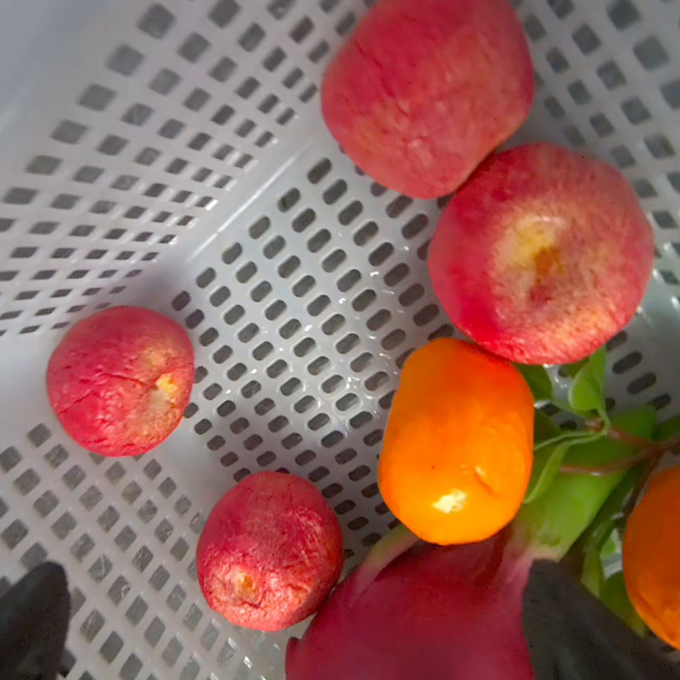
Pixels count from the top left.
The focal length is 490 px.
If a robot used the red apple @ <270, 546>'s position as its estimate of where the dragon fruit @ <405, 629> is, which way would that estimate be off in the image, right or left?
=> Left
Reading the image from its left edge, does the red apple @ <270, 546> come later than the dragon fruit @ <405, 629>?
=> No
